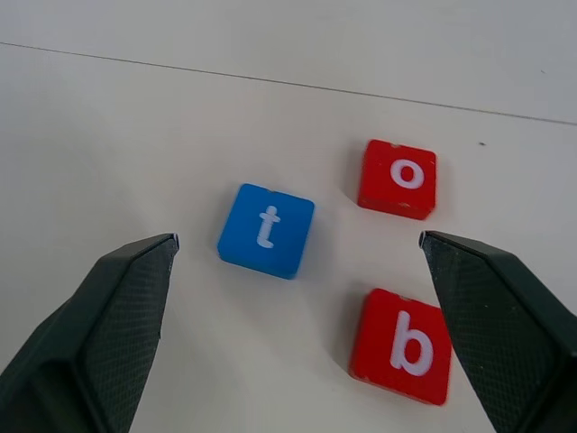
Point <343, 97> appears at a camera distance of 0.18 meters.
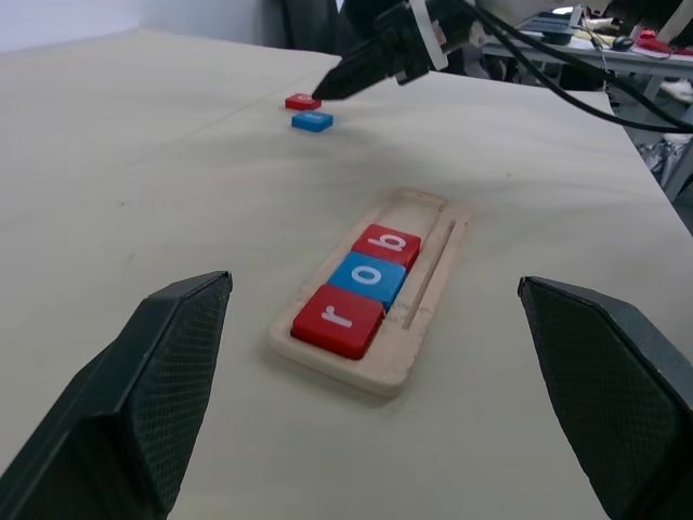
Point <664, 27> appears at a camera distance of 0.28 meters.
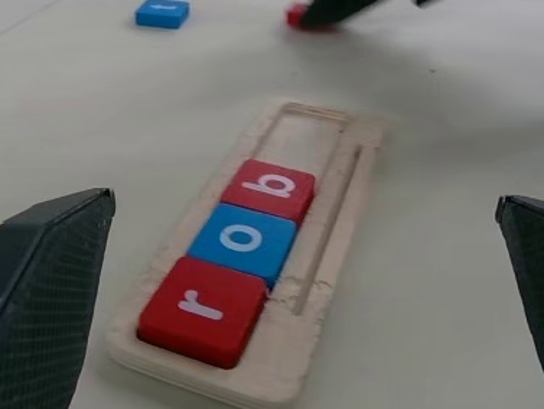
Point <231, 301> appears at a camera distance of 0.18 meters.
